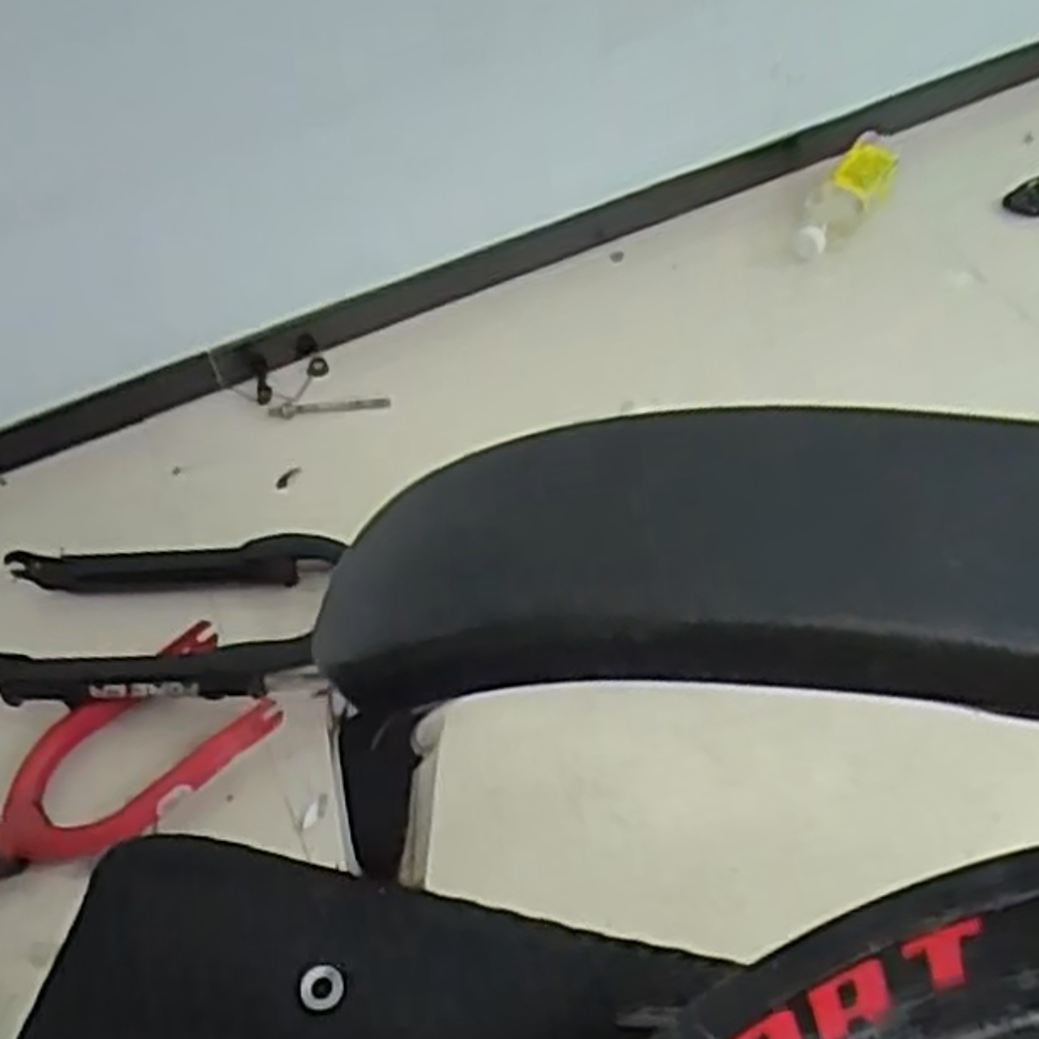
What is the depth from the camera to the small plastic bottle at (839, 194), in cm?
116.7
